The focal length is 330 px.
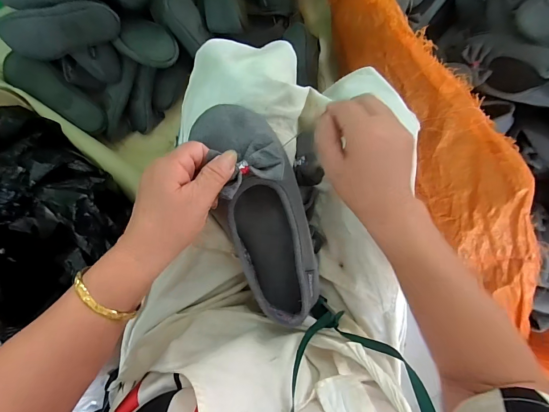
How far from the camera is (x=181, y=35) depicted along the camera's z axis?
628 millimetres

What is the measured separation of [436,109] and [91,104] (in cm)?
69.8

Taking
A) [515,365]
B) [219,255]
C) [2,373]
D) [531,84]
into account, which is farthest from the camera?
[531,84]

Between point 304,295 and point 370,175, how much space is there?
0.134 metres

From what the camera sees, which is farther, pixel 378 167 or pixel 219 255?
pixel 219 255

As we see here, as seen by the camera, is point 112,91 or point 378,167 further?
point 112,91

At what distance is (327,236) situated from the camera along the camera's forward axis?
15.97 inches

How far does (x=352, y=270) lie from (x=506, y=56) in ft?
1.595

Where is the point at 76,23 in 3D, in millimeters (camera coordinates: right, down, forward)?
(-365, -334, 581)

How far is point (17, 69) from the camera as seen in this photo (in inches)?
26.02

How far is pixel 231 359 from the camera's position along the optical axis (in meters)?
0.263

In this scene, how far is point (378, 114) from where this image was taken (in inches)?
11.53

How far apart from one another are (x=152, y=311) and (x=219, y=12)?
1.846 ft

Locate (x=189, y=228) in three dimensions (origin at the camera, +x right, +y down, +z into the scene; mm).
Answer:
(-68, 18, 256)

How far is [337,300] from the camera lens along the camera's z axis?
0.399m

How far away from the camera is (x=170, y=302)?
0.372 metres

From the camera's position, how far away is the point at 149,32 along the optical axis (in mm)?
675

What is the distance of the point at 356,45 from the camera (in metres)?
0.612

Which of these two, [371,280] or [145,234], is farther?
[371,280]

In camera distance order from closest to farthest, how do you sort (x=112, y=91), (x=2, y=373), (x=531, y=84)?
(x=2, y=373) < (x=531, y=84) < (x=112, y=91)

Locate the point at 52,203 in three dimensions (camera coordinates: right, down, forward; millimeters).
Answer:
(-354, -4, 503)

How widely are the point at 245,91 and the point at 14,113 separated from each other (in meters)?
0.522

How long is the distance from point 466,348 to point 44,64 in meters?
0.858
